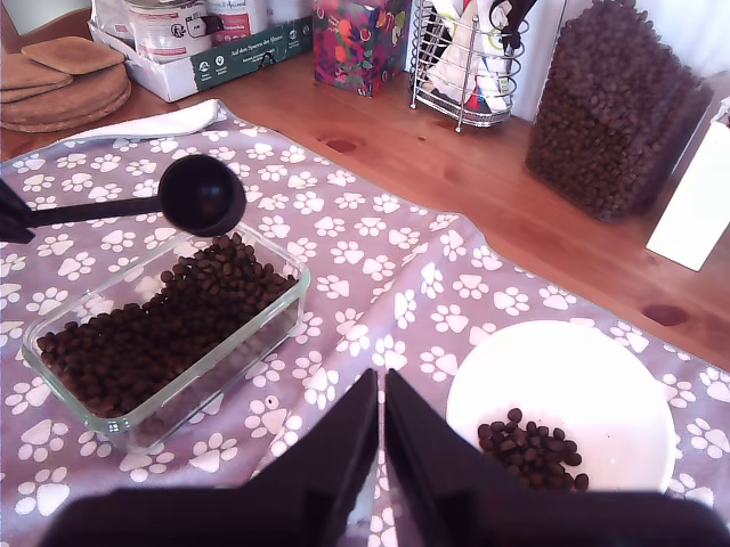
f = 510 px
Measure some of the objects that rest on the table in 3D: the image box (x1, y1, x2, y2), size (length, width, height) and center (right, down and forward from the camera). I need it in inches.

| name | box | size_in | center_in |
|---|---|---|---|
| clear kibble container | [23, 223, 310, 452] | [7.3, 4.9, 2.4] | [-5.4, 1.7, 15.7] |

